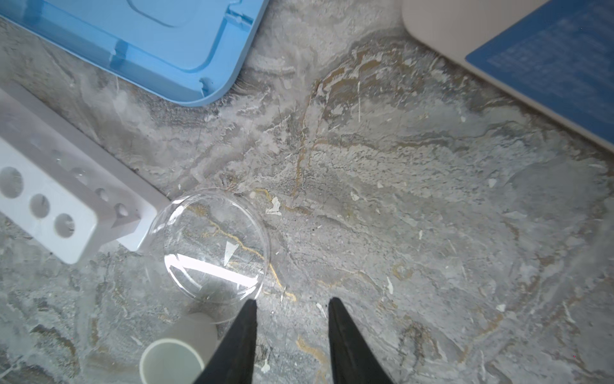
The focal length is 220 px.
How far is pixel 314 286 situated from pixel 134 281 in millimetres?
148

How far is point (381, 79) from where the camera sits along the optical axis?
0.491ft

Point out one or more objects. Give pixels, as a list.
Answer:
- clear round dish (213, 245)

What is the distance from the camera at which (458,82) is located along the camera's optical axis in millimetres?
146

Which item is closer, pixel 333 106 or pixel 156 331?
pixel 333 106

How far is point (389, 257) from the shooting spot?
0.159 metres

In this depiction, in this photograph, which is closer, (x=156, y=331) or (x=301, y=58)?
(x=301, y=58)

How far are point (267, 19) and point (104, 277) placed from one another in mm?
232

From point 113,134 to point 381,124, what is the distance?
0.674ft

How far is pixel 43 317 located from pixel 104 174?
14.4cm

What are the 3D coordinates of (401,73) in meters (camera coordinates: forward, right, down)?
(0.148, 0.076, -0.075)

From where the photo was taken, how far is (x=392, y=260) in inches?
6.26

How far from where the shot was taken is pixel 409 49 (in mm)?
147

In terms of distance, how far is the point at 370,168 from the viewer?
155 millimetres

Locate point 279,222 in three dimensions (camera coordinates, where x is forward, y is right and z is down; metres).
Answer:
(0.164, -0.010, 0.025)

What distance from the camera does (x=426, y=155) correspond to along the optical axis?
151 millimetres

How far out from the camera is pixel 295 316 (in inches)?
6.62
